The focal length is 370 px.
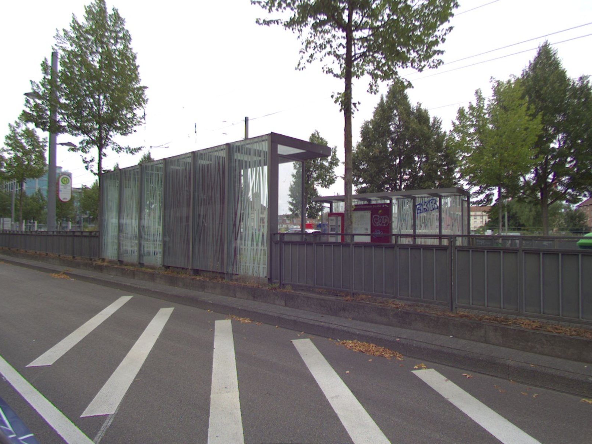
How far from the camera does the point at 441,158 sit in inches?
1094

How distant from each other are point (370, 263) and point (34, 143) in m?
20.1

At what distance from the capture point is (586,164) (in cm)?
2108

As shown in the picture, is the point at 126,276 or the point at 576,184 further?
the point at 576,184

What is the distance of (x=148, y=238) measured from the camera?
9.45m

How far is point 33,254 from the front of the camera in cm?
1614

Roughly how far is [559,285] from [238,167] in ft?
18.0

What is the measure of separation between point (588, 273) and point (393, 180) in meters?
26.2

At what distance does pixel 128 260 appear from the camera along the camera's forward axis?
9810 millimetres

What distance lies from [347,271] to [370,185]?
27.6 meters

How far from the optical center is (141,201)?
9.64m

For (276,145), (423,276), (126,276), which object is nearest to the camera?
(423,276)

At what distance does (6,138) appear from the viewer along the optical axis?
1835cm

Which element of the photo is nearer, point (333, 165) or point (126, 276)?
point (126, 276)

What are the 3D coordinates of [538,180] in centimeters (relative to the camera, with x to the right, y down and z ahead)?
(1576, -266, 2431)

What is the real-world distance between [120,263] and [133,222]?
1399mm

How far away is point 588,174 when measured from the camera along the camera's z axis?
73.2 feet

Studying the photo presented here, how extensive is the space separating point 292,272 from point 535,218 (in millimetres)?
82966

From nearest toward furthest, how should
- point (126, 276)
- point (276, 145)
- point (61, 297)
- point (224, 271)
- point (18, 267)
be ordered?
point (276, 145) → point (224, 271) → point (61, 297) → point (126, 276) → point (18, 267)

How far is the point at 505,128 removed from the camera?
14387 mm

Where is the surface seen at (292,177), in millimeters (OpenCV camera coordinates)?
(-209, -2384, 20354)

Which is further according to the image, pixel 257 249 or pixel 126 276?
pixel 126 276

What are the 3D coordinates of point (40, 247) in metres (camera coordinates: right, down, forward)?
(-10.41, 1.00, 14.85)
